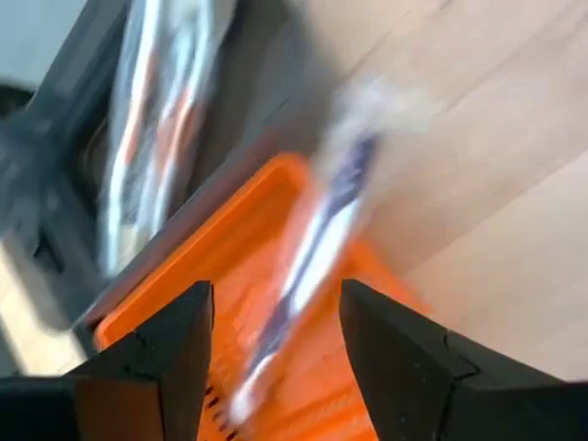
Is the wrapped toothbrush at column 301, row 276 leftward or rightward of the gripper?
right
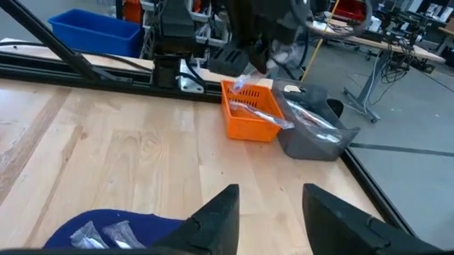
Is the grey bin at column 314, row 130 leftward or rightward of the gripper?
right
